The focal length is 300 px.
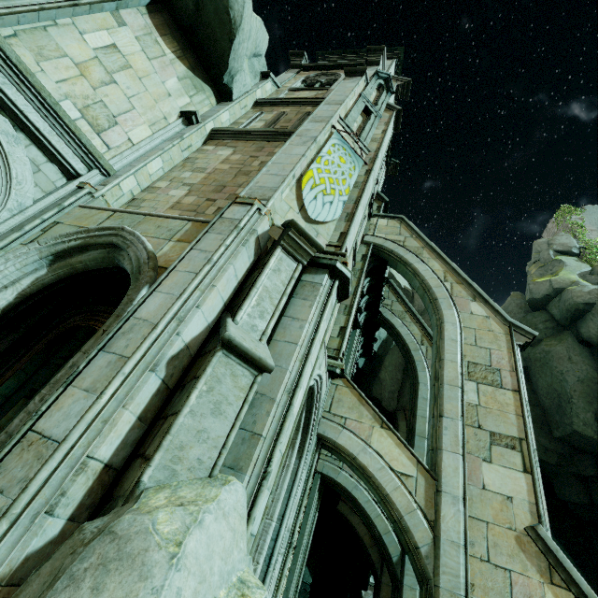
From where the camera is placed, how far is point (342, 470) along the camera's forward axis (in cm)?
1110

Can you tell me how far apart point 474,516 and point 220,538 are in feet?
21.4

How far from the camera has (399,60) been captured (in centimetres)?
1967

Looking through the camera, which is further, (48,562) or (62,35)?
(62,35)

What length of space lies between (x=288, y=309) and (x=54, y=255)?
4341 mm

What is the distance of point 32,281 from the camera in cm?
524

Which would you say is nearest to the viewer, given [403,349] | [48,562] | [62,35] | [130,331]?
[48,562]

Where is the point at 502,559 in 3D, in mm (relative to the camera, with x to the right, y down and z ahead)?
(4078, 5222, 6000)

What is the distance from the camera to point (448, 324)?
9.86 metres

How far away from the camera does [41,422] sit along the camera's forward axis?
9.81 feet

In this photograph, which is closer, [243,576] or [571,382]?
[243,576]

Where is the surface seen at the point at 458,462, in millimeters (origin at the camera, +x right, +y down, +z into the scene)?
(3805, 3916, 7141)

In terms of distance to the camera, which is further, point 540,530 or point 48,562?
point 540,530

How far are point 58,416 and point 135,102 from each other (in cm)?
881

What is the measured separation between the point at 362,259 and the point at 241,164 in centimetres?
633

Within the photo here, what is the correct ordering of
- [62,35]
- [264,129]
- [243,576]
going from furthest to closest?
[264,129], [62,35], [243,576]

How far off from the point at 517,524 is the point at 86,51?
1476 centimetres

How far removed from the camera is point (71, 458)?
283 centimetres

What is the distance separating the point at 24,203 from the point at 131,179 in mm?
2232

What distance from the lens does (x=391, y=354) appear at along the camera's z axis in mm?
19031

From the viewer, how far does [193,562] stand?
219 centimetres

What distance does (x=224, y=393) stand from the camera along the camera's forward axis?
3559 mm

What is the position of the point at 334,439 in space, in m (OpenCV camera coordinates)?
(0.94, 3.68, 7.83)
